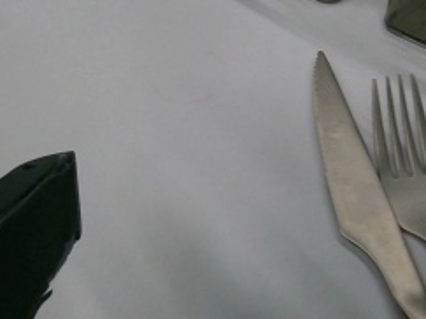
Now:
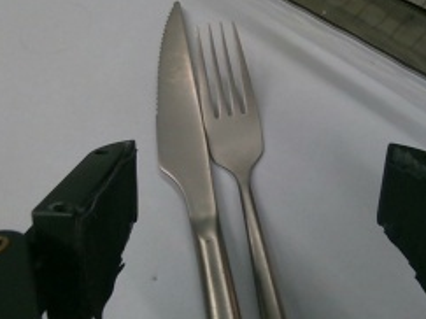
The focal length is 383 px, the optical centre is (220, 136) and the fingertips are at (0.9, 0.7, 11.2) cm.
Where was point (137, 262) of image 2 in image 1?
out of view
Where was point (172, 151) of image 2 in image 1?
[353, 215]
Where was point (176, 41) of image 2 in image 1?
[329, 93]
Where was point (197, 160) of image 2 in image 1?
[384, 226]
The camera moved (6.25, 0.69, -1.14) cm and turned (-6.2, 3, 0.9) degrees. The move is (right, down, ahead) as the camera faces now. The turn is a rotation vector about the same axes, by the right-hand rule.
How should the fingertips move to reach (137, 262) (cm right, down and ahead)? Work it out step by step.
Match in image 1: out of view, so can't triangulate
Estimated depth ≈ 14.0 cm
Right of the camera = (x - centre x) · depth / focal length = (137 - 220) · 14.0 / 383 = -3.0 cm
Down from the camera = (y - centre y) · depth / focal length = (262 - 136) · 14.0 / 383 = 4.6 cm
From the fingertips = (right, down, depth) - fingertips = (-3.0, 4.6, 14.0) - (0.9, 0.7, 11.2) = (-3.9, 3.9, 2.8) cm
Would the fingertips close on that exact spot? no
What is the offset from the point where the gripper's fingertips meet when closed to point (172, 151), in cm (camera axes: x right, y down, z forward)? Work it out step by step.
Match in image 1: (353, 215)
Lens distortion: small
Without the rotation = (353, 215) rotated by (6.2, -3, -0.9) degrees = (330, 170)
Disparity in x = 330 - 172 = 158 px
Pixels from centre = 330 - 220 = 110 px
Depth = (focal length · move right - pixels from centre · move ahead) / disparity = (383 · 6.25 - 110 · (-1.14)) / 158 = (2393.75 - (-125.4)) / 158 = 2519.15 / 158 = 15.9 cm
Right of the camera = (x - centre x) · depth / focal length = (172 - 220) · 15.9 / 383 = -2.0 cm
Down from the camera = (y - centre y) · depth / focal length = (151 - 136) · 15.9 / 383 = 0.6 cm
From the fingertips = (right, down, depth) - fingertips = (-2.0, 0.6, 15.9) - (0.9, 0.7, 11.2) = (-2.9, -0.1, 4.7) cm
Would the fingertips close on that exact spot? no
